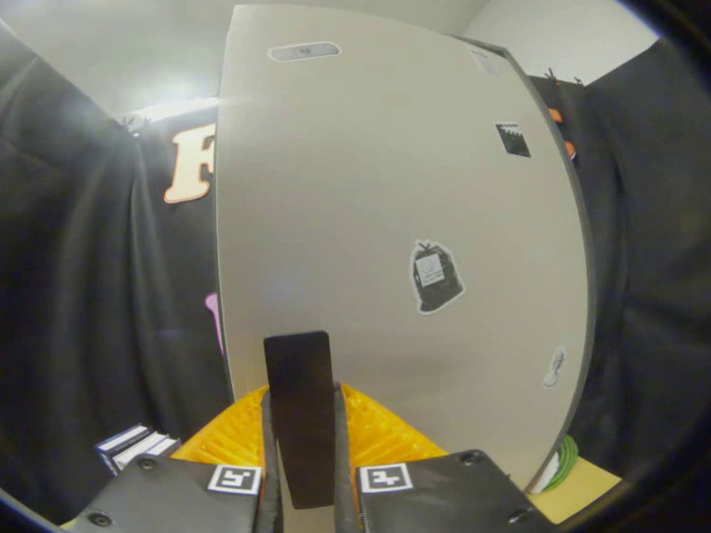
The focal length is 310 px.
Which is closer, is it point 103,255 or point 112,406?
point 112,406

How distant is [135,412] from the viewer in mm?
609

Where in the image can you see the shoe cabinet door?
(381, 194)

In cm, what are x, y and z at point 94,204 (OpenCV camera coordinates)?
(-72.7, -20.3, 61.2)

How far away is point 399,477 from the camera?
64 mm

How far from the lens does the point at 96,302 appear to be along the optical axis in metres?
0.588

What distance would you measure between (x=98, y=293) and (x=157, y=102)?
34.26 inches

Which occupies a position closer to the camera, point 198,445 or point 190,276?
point 198,445

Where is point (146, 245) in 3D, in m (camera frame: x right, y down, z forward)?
(-0.603, -0.069, 0.739)

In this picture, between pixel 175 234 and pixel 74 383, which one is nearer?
pixel 74 383

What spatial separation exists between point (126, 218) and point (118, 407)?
659 millimetres

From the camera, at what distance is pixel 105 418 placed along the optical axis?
49.1cm

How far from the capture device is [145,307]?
719 mm

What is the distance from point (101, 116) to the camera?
1.927 feet

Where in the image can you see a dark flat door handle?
(299, 379)

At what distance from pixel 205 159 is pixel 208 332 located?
1.847 ft

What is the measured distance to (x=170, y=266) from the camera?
2.405ft

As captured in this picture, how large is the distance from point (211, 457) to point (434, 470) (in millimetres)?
70

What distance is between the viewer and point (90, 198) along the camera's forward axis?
1.954ft
